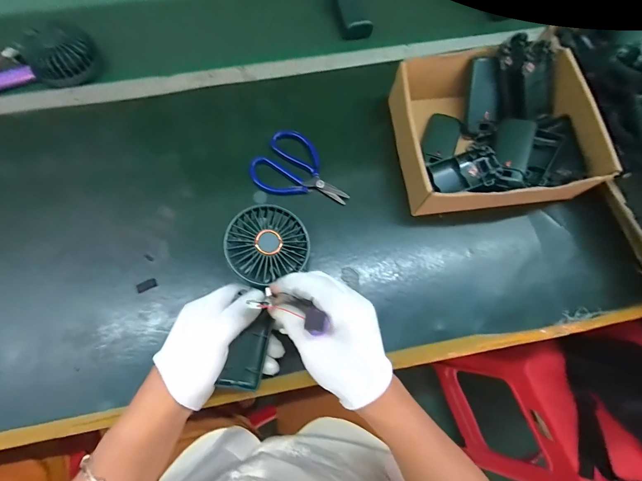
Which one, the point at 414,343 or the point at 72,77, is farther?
the point at 72,77

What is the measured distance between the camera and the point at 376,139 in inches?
16.83

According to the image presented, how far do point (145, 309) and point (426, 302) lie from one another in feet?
1.052

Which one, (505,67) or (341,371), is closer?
(341,371)

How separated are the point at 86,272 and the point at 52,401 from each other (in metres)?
0.136

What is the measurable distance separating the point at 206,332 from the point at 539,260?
386 millimetres

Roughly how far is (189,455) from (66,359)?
19.6cm

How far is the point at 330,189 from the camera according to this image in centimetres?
40.0

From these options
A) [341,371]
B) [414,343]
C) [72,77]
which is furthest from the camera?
[72,77]

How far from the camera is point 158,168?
40.5cm

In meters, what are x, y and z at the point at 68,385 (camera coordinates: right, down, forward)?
(-0.265, 0.152, 0.334)

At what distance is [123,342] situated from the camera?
1.154 ft

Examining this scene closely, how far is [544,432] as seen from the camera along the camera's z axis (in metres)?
0.577

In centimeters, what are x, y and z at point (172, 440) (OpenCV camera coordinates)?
(-13.4, 18.1, 28.8)

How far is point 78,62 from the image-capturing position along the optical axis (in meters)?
0.432

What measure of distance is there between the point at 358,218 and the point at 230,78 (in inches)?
11.03

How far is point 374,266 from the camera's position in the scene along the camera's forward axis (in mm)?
383

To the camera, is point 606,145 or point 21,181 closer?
point 606,145

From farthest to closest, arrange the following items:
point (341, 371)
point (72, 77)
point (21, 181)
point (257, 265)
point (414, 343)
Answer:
point (72, 77)
point (21, 181)
point (414, 343)
point (257, 265)
point (341, 371)

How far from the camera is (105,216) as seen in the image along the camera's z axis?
1.281 feet

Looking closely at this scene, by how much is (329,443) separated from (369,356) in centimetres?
20.2

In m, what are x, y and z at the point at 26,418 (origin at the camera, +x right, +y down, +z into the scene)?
(-0.301, 0.183, 0.325)

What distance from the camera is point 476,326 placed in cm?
35.8
